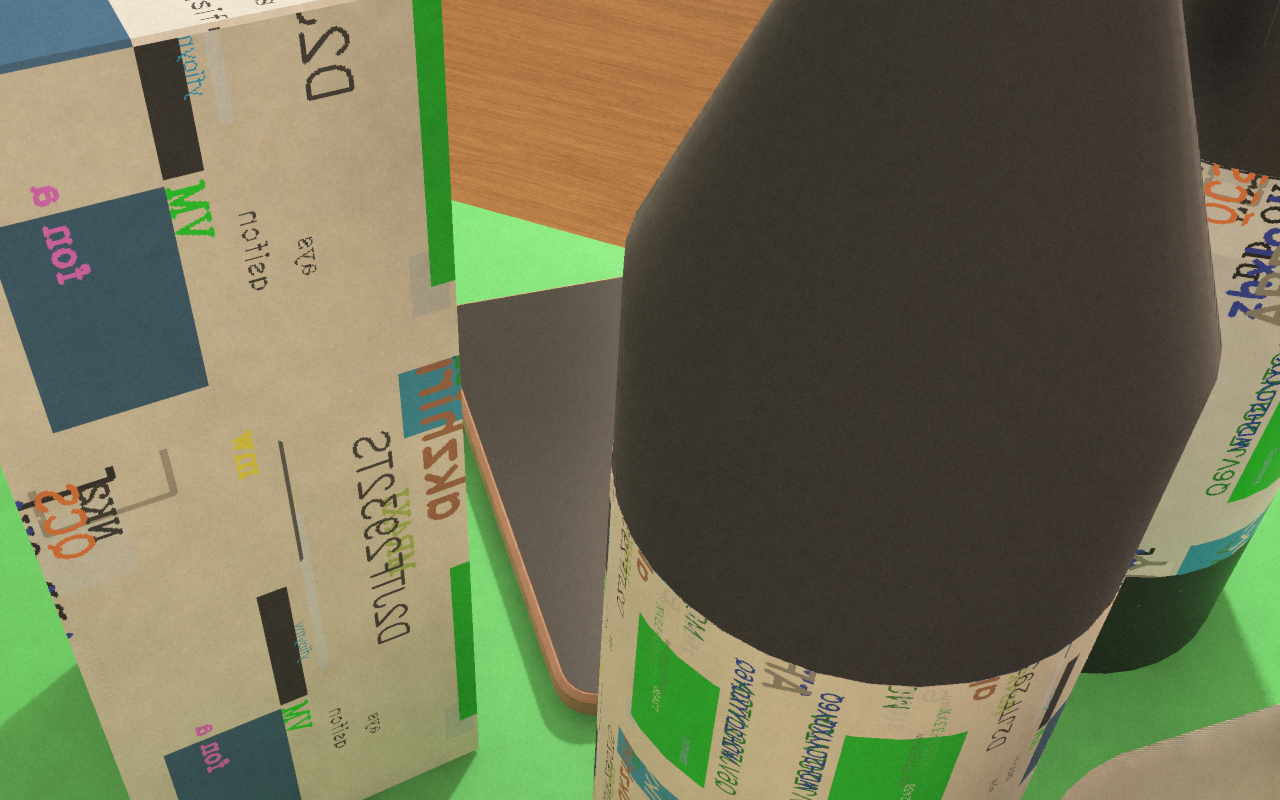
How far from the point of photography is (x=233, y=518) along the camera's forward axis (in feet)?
0.803

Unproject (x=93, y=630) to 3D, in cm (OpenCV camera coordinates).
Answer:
(-9.6, 4.1, 24.5)

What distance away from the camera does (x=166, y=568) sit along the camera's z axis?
24.4 centimetres

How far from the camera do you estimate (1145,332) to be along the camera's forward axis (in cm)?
15.1

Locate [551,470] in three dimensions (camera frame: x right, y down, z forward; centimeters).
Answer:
(-2.5, 2.0, 39.3)

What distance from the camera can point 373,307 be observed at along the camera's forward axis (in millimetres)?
230

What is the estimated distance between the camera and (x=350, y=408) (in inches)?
9.52

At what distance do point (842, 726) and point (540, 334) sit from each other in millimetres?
265

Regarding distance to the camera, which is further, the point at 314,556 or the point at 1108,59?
the point at 314,556

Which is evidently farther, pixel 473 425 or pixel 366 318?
pixel 473 425

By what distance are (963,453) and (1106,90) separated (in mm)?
40

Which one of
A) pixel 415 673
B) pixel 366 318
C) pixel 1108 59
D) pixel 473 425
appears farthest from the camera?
pixel 473 425

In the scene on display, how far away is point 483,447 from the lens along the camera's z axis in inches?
15.67

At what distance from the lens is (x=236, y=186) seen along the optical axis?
20.2 centimetres

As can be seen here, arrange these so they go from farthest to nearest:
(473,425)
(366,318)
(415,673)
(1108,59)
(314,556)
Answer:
1. (473,425)
2. (415,673)
3. (314,556)
4. (366,318)
5. (1108,59)

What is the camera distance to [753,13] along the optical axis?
2218 millimetres

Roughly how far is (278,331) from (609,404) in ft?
0.646

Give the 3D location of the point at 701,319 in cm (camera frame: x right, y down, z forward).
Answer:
(0.7, -0.9, 15.9)

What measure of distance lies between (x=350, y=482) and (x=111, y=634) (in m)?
0.050

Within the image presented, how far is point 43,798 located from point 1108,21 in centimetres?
29.2

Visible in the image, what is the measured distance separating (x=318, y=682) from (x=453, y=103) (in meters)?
1.774

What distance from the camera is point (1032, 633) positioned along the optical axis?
0.568ft
